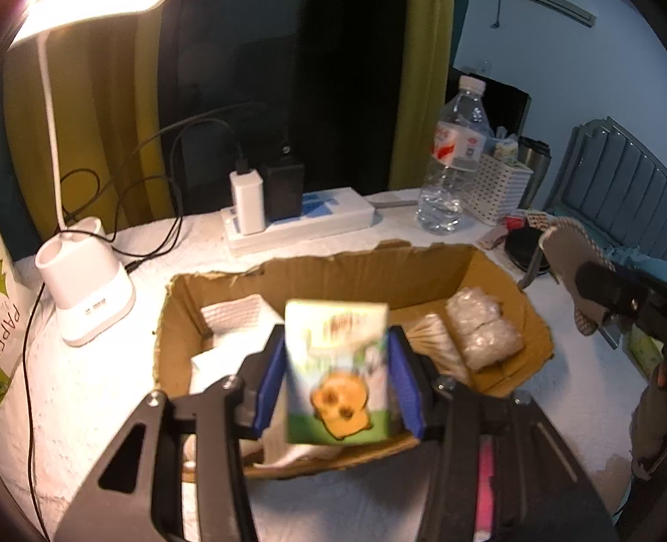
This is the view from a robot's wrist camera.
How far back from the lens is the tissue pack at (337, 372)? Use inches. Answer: 3.9 in.
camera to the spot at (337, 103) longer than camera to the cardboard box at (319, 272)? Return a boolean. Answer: True
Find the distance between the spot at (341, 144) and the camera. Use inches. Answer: 33.0 in.
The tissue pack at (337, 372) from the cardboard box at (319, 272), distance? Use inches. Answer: 4.0 in.
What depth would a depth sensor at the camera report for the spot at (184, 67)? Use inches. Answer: 15.4 in.
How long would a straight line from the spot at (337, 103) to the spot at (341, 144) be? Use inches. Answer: 5.9 in.
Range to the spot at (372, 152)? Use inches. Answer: 36.6 in.
